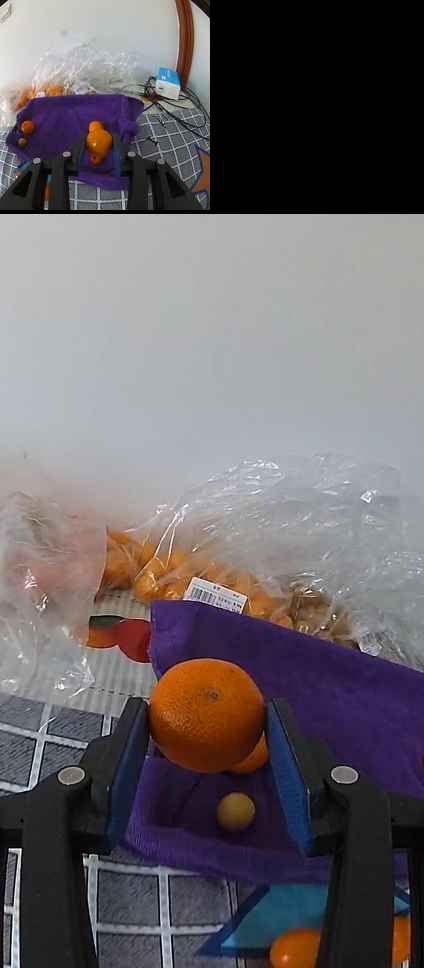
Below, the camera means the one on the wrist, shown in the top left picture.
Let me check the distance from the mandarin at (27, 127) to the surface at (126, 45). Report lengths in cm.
43.7 cm

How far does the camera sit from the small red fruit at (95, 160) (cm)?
15.6 cm

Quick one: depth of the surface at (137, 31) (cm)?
29.3 cm

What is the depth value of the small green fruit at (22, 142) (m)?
0.184 m

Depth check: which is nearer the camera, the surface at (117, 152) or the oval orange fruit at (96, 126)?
the surface at (117, 152)

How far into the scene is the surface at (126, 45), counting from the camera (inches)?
13.1 in

